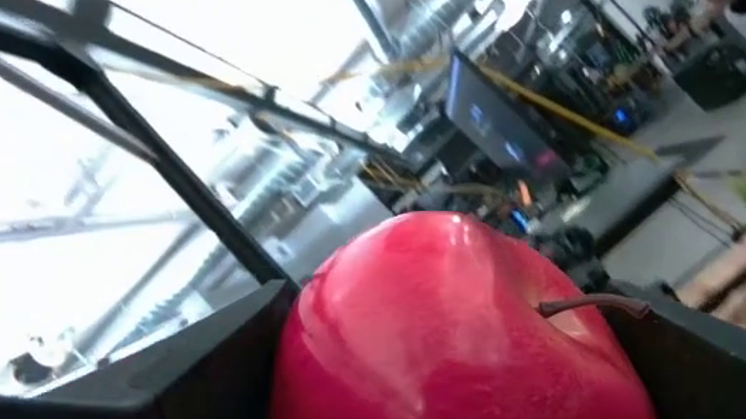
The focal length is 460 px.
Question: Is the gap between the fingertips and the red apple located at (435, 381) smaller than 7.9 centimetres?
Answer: Yes

